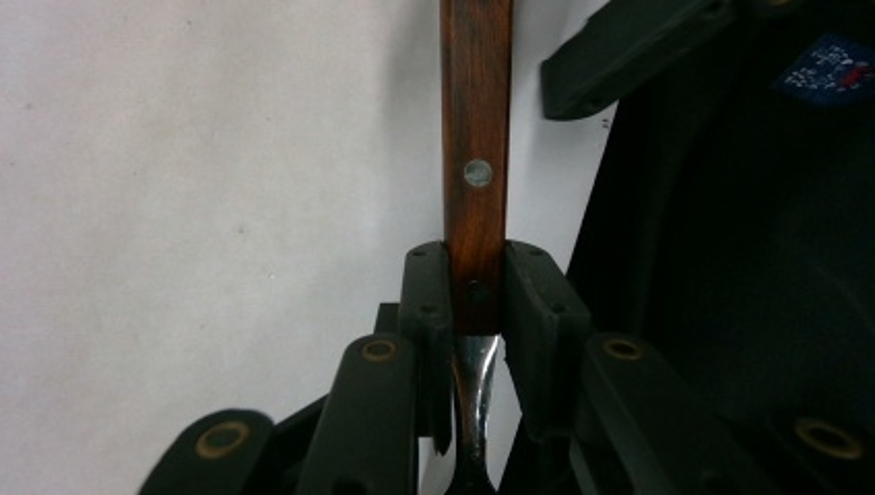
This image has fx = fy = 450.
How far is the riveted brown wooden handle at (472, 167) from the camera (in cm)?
8.0
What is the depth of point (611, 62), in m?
0.10
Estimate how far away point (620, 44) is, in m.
0.10
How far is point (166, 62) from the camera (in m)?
0.11
